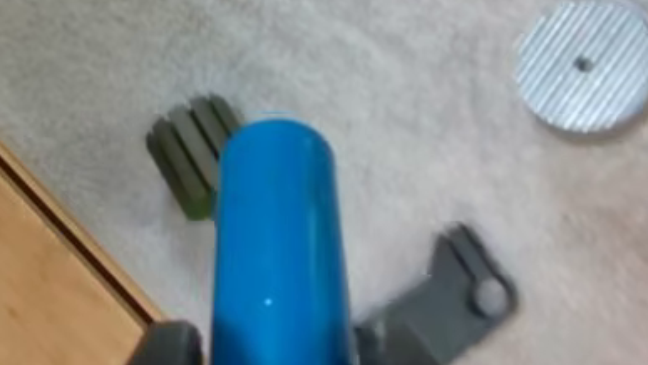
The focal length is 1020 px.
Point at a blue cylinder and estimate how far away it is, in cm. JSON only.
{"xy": [283, 345], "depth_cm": 10.8}
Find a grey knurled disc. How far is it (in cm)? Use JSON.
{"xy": [588, 74], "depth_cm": 36.9}
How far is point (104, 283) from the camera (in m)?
0.471
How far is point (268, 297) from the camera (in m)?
0.114
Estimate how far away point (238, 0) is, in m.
0.470
